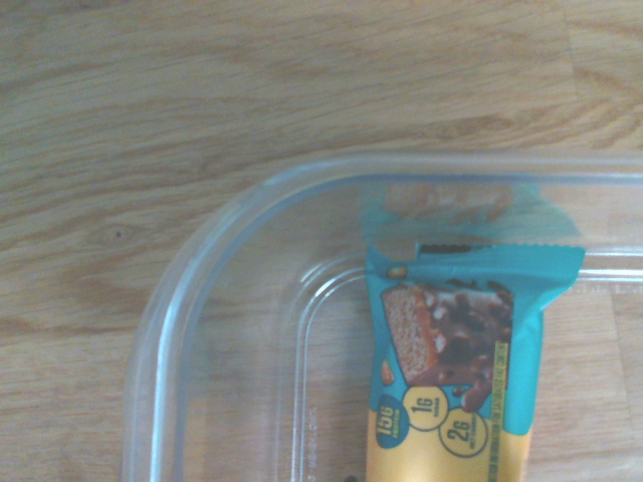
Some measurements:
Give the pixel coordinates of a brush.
brush not visible
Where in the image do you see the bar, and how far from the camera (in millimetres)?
x=457, y=373, 161mm
